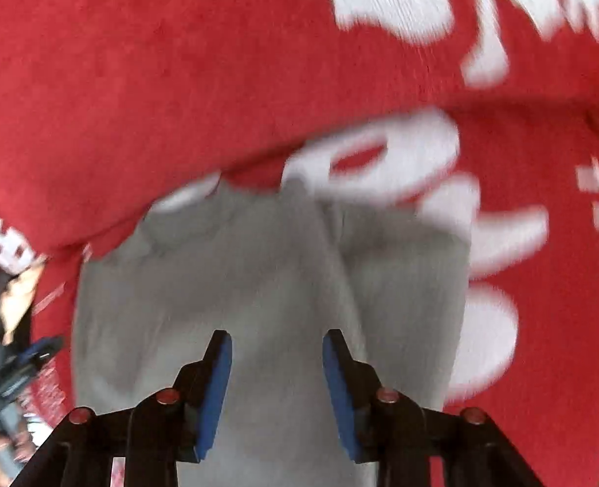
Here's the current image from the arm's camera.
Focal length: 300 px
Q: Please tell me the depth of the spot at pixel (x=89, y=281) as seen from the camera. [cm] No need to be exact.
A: That's 33 cm.
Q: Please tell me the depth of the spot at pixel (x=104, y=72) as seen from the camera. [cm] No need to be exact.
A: That's 13 cm.
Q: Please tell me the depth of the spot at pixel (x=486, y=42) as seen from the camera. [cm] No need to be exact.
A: That's 10 cm.
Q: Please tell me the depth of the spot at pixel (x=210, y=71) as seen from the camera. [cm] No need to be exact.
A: That's 14 cm.
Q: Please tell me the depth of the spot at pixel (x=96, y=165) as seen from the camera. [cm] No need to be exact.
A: That's 21 cm.
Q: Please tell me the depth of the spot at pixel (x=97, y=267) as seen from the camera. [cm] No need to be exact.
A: That's 34 cm.
